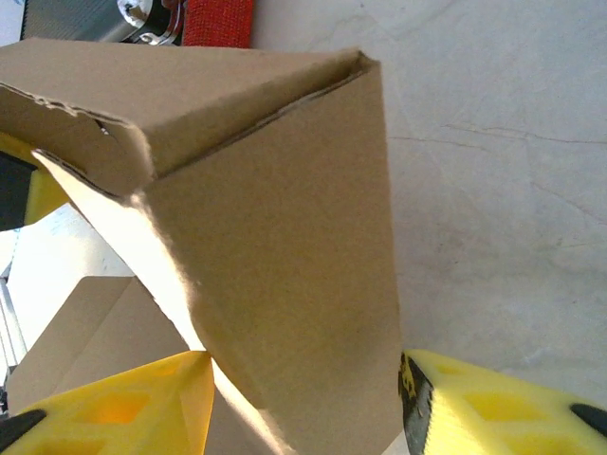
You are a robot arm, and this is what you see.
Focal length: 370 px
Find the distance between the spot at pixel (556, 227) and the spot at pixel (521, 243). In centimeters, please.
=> 1.1 centimeters
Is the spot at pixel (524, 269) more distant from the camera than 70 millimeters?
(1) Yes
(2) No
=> 1
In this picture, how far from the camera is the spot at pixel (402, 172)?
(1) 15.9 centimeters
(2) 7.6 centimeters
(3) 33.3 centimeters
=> 1
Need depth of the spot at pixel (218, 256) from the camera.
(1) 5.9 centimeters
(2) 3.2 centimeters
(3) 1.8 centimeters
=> 1
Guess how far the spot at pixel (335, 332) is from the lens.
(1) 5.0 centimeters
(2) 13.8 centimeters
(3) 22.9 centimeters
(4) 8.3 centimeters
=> 4
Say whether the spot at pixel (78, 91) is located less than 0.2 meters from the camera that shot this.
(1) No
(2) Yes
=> 2
